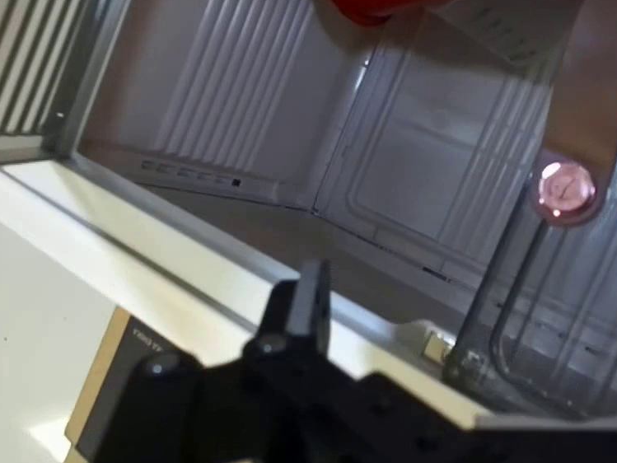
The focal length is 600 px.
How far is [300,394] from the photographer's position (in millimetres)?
103

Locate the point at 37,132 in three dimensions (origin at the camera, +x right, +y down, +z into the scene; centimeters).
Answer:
(-11.2, -4.2, 26.7)

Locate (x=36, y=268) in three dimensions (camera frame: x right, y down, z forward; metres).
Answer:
(-0.331, 0.045, 0.791)

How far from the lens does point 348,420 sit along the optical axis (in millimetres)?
89

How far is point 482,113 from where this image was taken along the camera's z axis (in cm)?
46.1

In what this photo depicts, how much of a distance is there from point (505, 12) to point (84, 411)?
0.341m

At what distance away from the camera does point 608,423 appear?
0.308 ft

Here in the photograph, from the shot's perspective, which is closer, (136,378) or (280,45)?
(136,378)

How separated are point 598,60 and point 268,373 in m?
0.119

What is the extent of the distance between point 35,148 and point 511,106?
33.0cm

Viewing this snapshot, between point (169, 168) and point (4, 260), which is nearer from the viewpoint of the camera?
point (169, 168)

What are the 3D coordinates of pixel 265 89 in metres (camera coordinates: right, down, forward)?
(-0.030, -0.102, 0.436)

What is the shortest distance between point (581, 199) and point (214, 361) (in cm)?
13.4

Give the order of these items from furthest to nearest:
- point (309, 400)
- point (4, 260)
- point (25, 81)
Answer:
point (4, 260) → point (25, 81) → point (309, 400)

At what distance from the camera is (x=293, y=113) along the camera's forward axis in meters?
0.470

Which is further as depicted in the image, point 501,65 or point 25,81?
point 501,65

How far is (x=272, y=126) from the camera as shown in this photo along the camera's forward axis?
0.459 m

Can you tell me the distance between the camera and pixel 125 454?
0.302 ft

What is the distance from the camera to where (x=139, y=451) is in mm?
92

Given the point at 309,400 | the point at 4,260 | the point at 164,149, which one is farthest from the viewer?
the point at 4,260

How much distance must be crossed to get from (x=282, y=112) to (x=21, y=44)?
0.246 m

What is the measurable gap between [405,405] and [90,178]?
20.8 centimetres

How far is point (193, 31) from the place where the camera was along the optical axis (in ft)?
1.192
